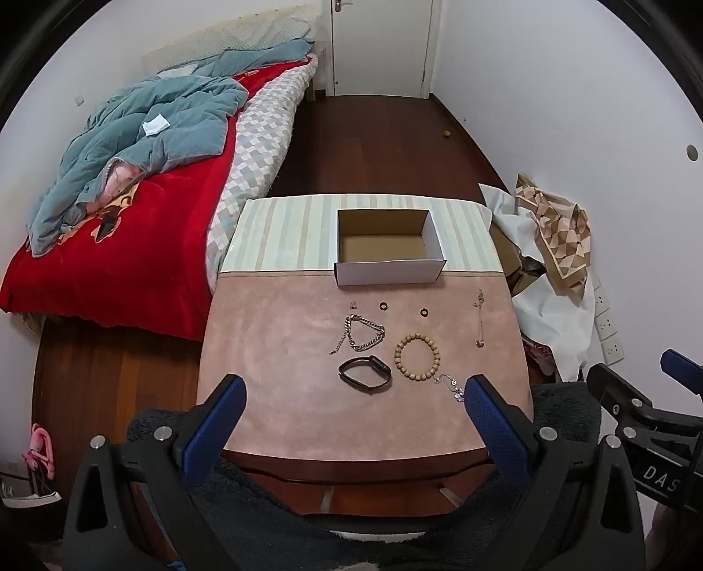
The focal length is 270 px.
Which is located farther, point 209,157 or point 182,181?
point 209,157

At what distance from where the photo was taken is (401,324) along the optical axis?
17.69 inches

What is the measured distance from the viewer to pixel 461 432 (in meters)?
0.363

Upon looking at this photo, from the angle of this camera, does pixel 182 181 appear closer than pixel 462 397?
No

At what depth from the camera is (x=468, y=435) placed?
360 mm

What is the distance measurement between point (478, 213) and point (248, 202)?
0.560 meters

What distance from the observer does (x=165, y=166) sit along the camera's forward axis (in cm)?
60.6

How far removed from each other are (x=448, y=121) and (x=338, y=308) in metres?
2.079

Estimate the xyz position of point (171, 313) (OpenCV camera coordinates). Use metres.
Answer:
(-0.464, 0.040, 0.572)

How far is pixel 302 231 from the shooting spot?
0.545 m

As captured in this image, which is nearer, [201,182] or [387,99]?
[201,182]

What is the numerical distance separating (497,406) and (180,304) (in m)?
0.659

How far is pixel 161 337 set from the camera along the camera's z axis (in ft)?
2.915

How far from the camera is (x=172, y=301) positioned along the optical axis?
0.541 metres

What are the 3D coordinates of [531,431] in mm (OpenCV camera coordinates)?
(60, 44, 68)

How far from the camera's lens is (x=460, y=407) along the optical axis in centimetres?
38.2

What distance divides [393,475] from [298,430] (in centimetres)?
16.0

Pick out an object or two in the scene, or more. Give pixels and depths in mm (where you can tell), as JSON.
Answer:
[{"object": "black band", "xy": [365, 372]}, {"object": "silver chain bracelet", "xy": [363, 336]}, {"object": "wooden bead bracelet", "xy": [416, 357]}, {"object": "closed door", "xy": [378, 44]}, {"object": "bed", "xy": [132, 220], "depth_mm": 500}, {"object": "patterned scarf", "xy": [554, 233], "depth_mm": 788}]
